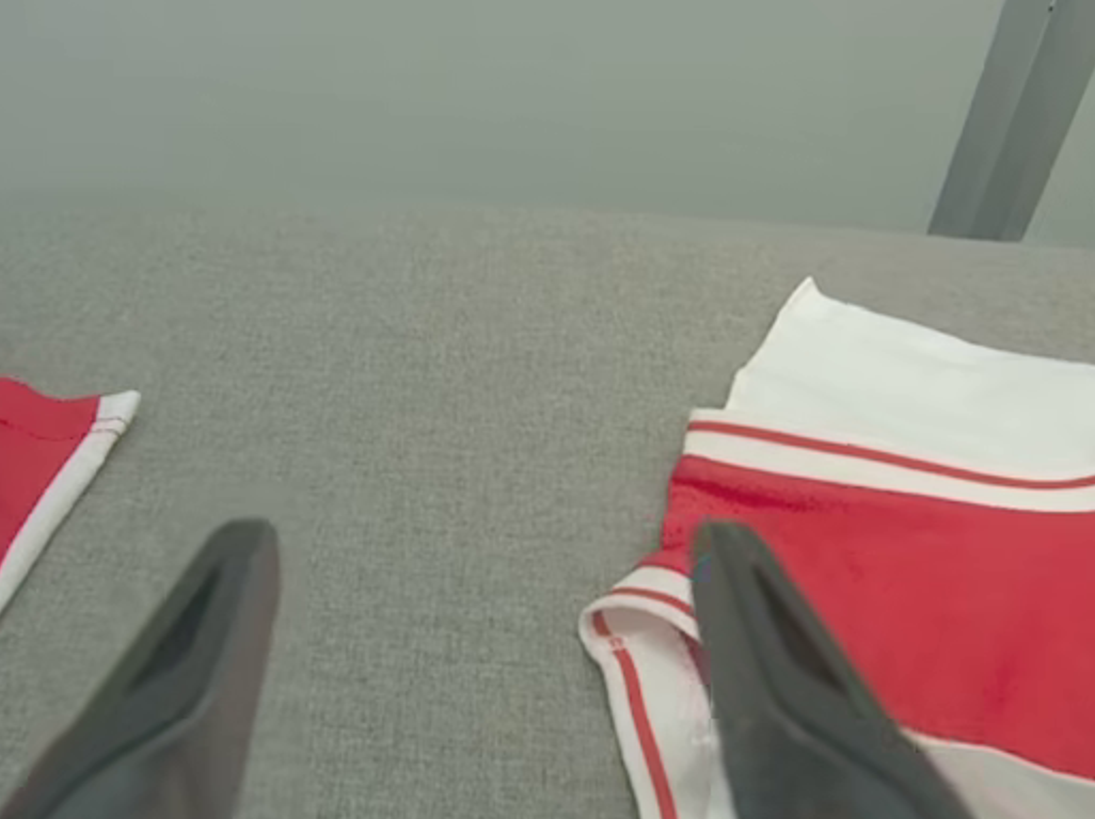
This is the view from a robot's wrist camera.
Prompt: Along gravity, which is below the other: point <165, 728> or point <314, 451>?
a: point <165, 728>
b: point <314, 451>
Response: b: point <314, 451>

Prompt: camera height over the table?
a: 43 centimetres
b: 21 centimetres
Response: b: 21 centimetres

